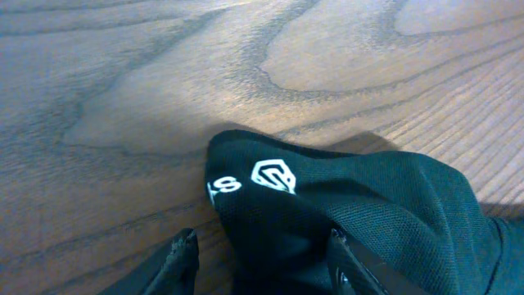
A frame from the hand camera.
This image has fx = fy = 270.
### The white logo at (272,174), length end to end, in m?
~0.018 m

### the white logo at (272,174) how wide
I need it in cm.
~1.2 cm

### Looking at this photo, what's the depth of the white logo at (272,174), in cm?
~10.4 cm

